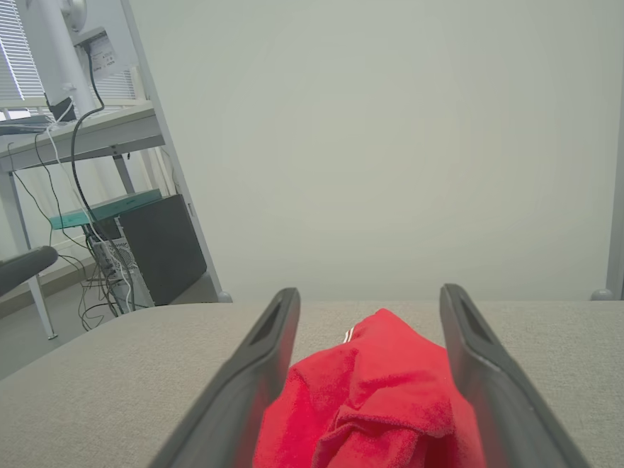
<question>farther from camera: the point at <17, 418> or the point at <444, 37>?</question>
<answer>The point at <444, 37></answer>
<question>Tell me how far into the scene the garment @ <365, 406> sits, measured from the camera.</question>
<answer>Approx. 6.2 inches</answer>
<question>i need the depth for the point at <578, 335></question>
<answer>Approx. 12.6 inches</answer>
<question>Which one's further back, the point at <442, 122> or the point at <87, 77>?</question>
<answer>The point at <87, 77></answer>
<question>The point at <560, 383> is how far from the camera?</question>
<answer>Approx. 10.2 inches</answer>
<question>How far into the scene is the point at <180, 377>, counting from the camera?</question>
<answer>Approx. 16.2 inches</answer>
